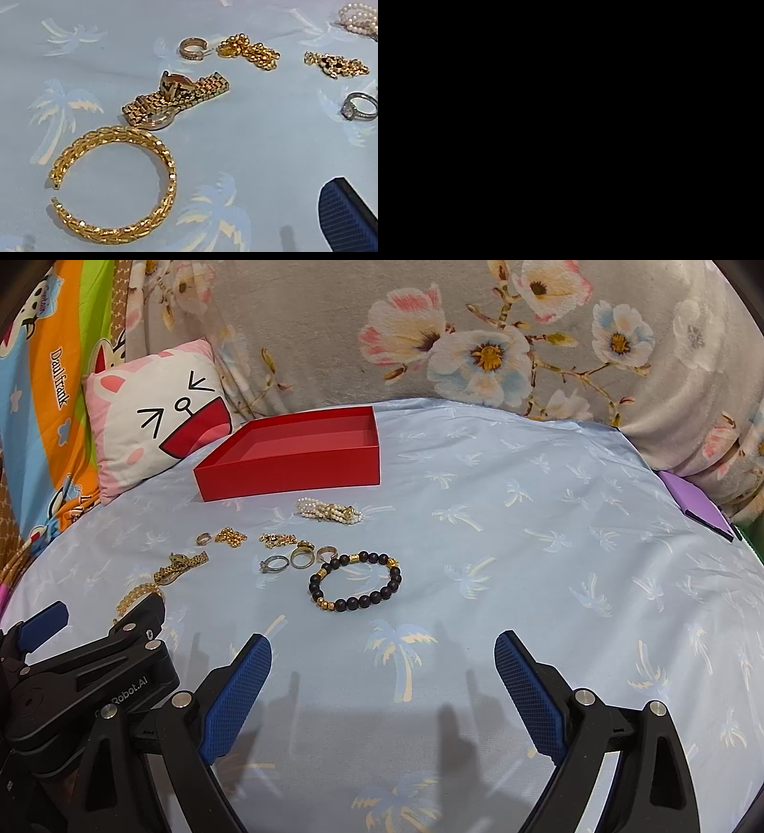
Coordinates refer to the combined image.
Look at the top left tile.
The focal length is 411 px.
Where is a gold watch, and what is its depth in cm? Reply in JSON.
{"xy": [174, 100], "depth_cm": 20.9}
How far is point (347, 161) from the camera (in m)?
0.174
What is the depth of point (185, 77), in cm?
21.5
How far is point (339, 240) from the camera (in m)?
0.097
